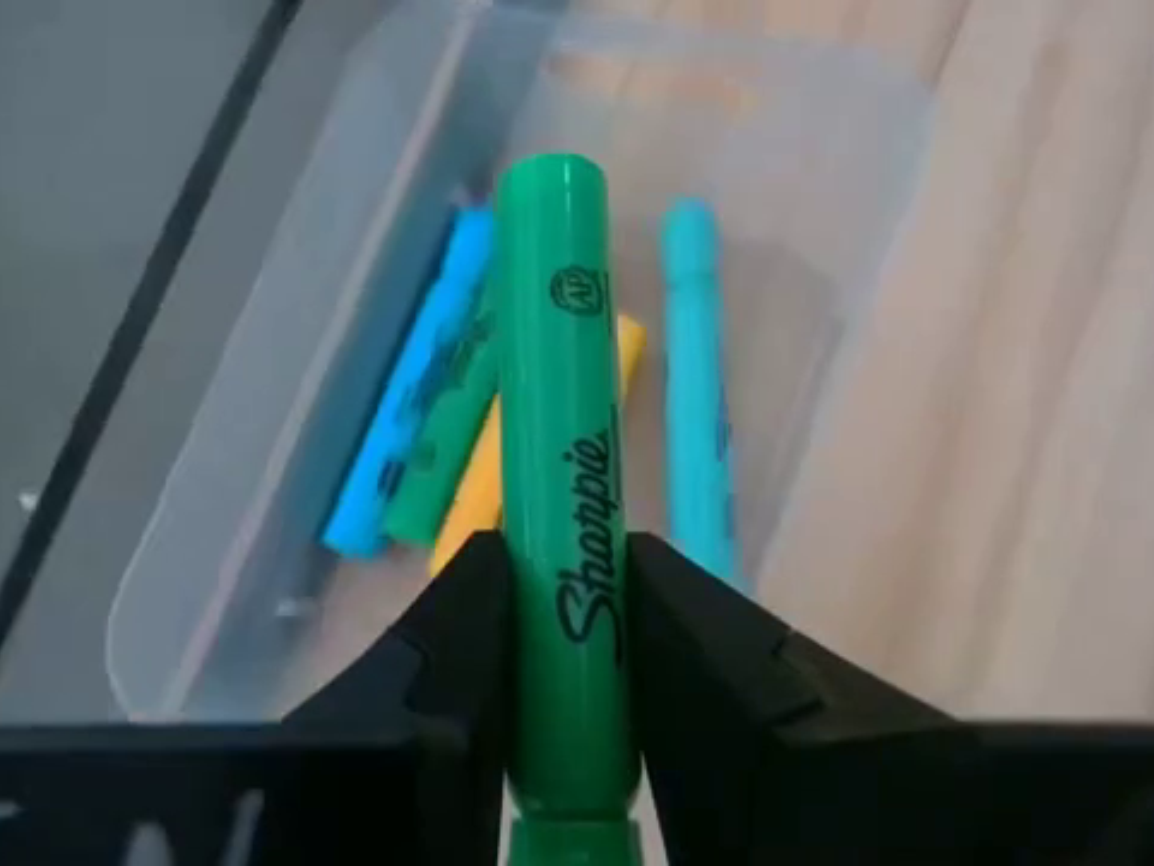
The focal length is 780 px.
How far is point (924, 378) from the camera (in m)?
0.224
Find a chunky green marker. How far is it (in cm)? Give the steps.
Position in the image: (563, 458)
Edges: (503, 512), (621, 509)
Span in pixels = √((621 - 503)² + (512 - 509)²) = 118 px
True span ≈ 1.4 cm
Depth = focal length · true span / span in pixels = 780 · 1.4 / 118 = 9.3 cm
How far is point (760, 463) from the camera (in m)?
0.232
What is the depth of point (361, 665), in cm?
6.9
